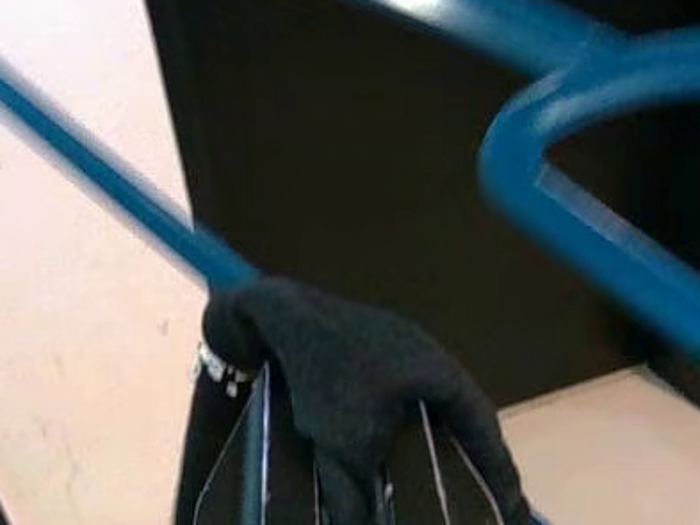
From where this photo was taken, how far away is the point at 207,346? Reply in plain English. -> The image puts the point at 207,346 at a depth of 109 millimetres.
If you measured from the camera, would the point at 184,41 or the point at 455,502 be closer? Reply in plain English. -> In the depth comparison of the point at 184,41 and the point at 455,502, the closer one is the point at 455,502.
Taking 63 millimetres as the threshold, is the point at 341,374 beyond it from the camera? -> yep
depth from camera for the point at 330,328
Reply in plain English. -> The point at 330,328 is at a depth of 88 millimetres.
